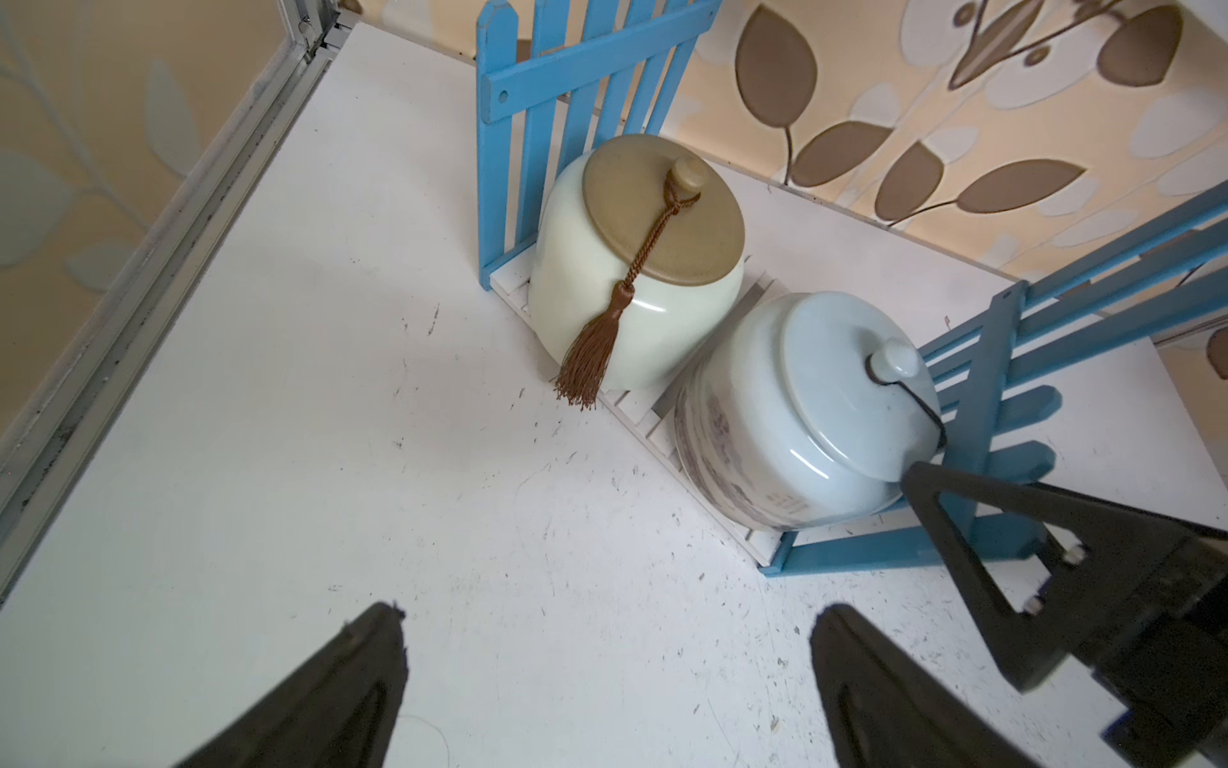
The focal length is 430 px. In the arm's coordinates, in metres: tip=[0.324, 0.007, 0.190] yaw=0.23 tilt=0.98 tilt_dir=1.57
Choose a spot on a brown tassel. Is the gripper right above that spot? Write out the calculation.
Brown tassel: at (594, 354)
Where the gripper would land: (514, 620)
Gap right in the picture ≈ 0.023 m
Gap up in the picture ≈ 0.126 m
Picture right, in the arm's axes = (cos(yaw), sin(yaw)) = (cos(0.23), sin(0.23)) = (0.974, 0.228)
Picture up, in the arm's axes = (-sin(yaw), cos(yaw)) = (-0.228, 0.974)
Move = gap right * picture right + gap up * picture up = 0.023 * (0.974, 0.228) + 0.126 * (-0.228, 0.974) = (-0.006, 0.128) m
Goal = tip + move = (0.324, 0.007) + (-0.006, 0.128) = (0.318, 0.135) m
Length of the move = sqrt((-0.006)^2 + 0.128^2) = 0.128 m
Lined up (within 0.02 m)? 0.128 >= 0.02, so no
